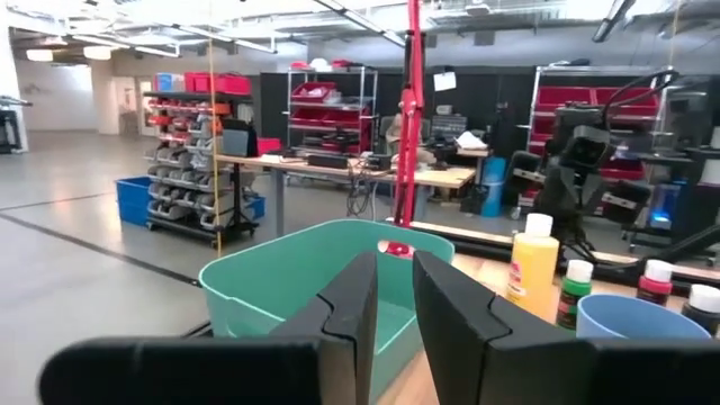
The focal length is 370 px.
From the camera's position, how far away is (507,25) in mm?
4643

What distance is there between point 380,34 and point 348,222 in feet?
16.648

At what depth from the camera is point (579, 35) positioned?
14.248 feet

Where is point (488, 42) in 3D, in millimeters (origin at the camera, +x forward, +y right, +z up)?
(4773, 1658, 2157)

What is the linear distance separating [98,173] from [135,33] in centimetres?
210.1

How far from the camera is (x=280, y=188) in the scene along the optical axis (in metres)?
2.959

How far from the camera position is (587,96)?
151.90 inches

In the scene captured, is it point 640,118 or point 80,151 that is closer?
point 640,118

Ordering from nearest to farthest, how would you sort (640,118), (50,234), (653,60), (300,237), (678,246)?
(300,237) < (678,246) < (50,234) < (640,118) < (653,60)

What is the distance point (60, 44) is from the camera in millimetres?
5092

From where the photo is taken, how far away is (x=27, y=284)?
2.228m

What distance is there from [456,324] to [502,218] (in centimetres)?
425.7

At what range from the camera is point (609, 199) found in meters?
0.528

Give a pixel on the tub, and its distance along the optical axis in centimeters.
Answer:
[286,276], 46.4 centimeters

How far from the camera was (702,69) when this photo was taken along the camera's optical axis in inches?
147.97

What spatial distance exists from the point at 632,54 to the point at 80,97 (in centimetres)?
734.5

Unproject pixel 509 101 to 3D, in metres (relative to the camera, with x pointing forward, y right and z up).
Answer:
(4.416, 1.777, 1.266)

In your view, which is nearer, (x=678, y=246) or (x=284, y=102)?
(x=678, y=246)
